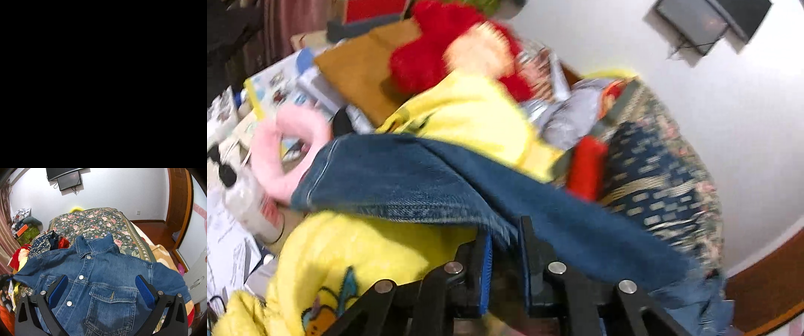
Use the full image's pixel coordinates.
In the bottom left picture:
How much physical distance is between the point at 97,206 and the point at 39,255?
1333mm

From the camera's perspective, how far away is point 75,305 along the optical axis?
0.565 ft

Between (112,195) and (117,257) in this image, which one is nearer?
(117,257)

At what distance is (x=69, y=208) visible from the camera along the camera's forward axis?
1.224 m

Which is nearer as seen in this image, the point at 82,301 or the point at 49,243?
the point at 82,301

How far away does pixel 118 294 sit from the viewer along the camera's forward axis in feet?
0.627

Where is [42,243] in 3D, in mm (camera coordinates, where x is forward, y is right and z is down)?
(363, -332, -60)

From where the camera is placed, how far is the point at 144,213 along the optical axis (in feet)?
4.596

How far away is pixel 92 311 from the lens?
0.515ft

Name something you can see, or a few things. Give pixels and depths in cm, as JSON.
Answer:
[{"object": "chest pocket", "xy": [112, 298], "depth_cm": 18.1}, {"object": "floral bed", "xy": [98, 222], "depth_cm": 54.1}]

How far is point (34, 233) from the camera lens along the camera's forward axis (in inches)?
46.31

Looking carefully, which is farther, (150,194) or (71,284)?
(150,194)

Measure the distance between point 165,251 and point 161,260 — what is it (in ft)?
0.289

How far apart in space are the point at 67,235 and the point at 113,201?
44.74 inches

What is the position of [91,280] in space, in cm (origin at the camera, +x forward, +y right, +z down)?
(24.2, -3.0, 8.4)

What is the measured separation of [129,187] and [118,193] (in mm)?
257

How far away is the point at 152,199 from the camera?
1122 mm

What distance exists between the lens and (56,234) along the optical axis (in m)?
0.425
